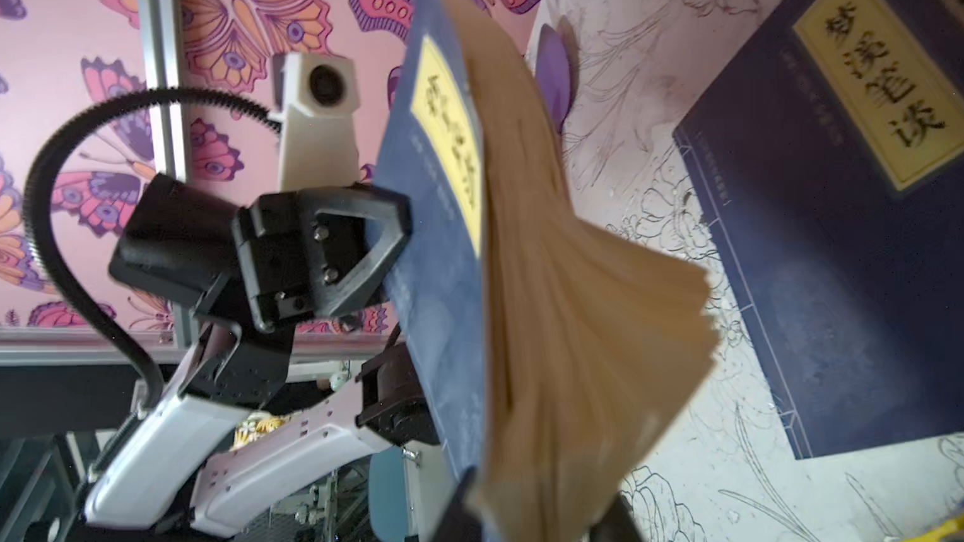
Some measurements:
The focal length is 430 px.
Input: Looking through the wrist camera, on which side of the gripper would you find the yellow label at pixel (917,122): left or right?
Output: Right.
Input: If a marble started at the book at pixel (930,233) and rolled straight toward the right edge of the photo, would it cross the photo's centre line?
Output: No.
